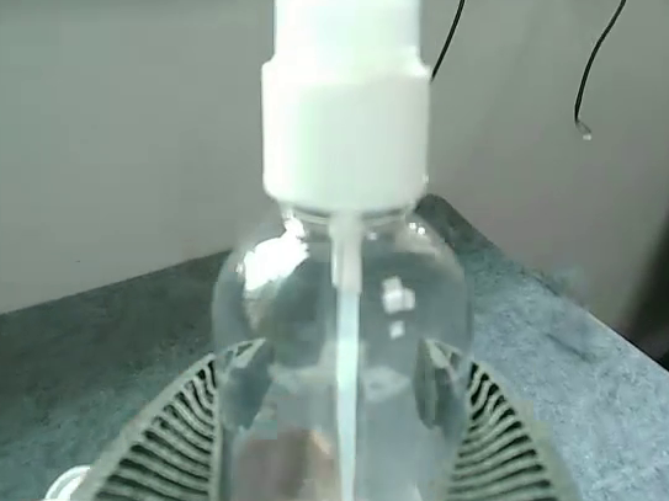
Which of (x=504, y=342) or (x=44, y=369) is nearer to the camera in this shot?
(x=44, y=369)

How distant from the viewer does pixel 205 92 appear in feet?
1.306

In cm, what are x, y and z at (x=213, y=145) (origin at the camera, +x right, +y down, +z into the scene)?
(-9.2, -8.0, 42.5)

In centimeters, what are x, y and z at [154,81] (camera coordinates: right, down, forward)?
(-12.1, -11.4, 37.7)

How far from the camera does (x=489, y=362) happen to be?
0.400 meters

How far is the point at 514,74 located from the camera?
0.537 meters

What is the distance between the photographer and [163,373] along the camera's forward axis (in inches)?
14.87

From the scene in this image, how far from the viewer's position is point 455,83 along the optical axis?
50.7 cm

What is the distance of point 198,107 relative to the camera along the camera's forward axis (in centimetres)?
40.3

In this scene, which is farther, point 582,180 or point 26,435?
point 582,180

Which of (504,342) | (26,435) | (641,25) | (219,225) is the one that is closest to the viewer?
(26,435)

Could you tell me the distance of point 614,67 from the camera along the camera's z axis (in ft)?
1.990

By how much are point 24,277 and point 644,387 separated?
0.451m

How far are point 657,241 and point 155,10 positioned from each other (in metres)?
0.881

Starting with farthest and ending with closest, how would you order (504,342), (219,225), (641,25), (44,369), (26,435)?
(641,25)
(219,225)
(504,342)
(44,369)
(26,435)

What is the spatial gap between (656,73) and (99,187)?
0.630 metres

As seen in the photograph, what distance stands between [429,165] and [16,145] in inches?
13.90

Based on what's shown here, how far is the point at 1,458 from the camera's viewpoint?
1.063 feet

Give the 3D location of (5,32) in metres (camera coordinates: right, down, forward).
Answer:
(-0.188, -0.125, 0.321)

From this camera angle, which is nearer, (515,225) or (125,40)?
(125,40)

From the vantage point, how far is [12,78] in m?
0.336

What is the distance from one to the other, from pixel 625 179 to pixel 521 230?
191 mm

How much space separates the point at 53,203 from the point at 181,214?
9.0cm
